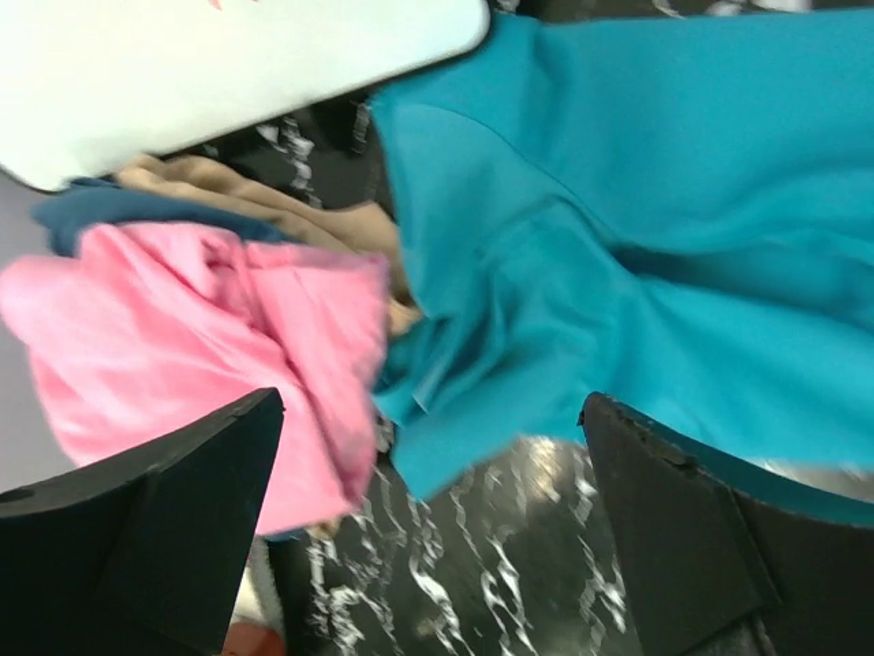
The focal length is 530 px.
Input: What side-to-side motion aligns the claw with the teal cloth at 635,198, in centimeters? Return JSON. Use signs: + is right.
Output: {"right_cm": 9.6}
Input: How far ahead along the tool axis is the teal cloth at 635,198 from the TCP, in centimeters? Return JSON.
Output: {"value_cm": 13.4}
